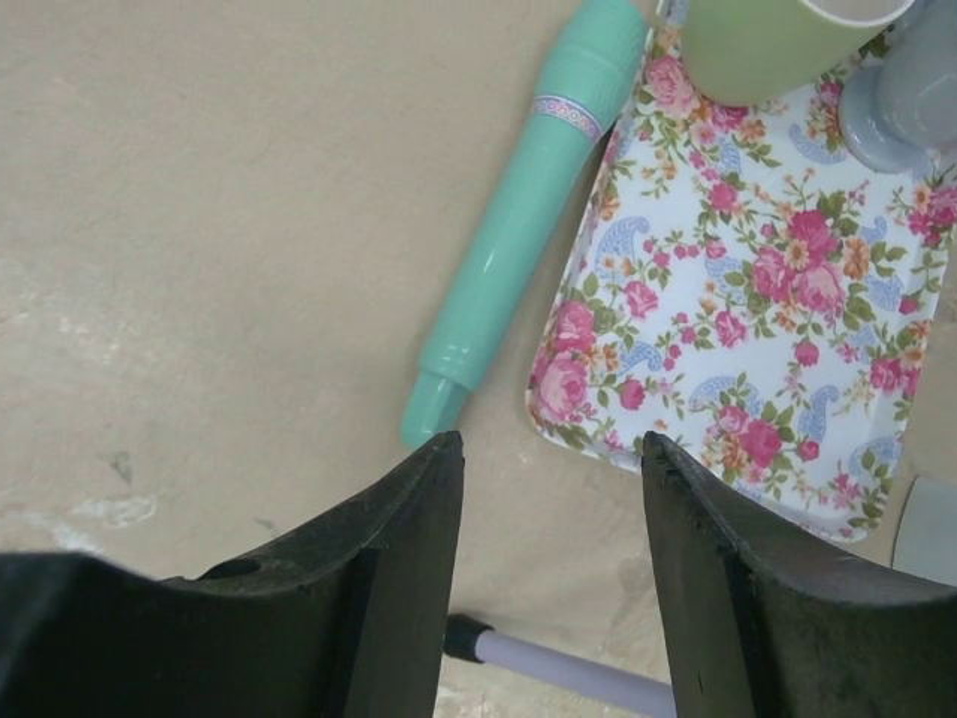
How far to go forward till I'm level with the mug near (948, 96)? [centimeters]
Roughly 22.2 centimeters
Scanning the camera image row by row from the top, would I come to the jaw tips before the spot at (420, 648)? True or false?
True
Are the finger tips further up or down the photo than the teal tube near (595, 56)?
Down
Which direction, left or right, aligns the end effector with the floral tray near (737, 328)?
Right
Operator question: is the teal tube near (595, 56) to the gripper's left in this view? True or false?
False
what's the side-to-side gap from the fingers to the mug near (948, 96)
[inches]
Right by 7.4 inches
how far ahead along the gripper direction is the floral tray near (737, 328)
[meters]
Roughly 0.176 meters
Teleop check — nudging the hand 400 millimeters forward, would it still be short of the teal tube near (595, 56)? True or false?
False
